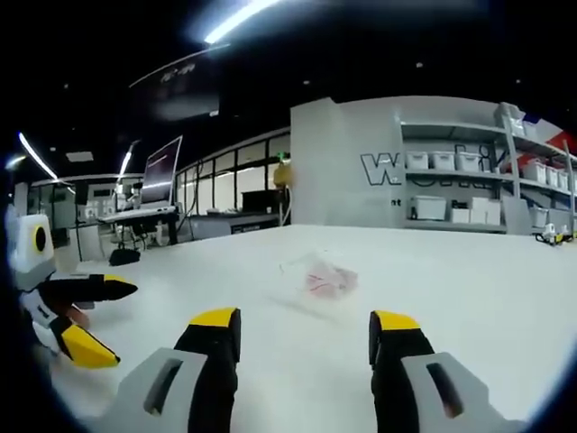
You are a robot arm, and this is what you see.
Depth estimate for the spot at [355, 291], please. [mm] 262 millimeters.
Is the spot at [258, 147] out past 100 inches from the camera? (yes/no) Yes.
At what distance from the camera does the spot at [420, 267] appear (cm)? Somewhere near 32.9 centimeters.
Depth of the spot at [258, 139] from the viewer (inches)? Approximately 156.0 inches.
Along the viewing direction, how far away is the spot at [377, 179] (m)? Estimated at 2.481 meters.
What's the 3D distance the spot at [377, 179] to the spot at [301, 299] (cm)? The distance is about 258.8 centimeters.
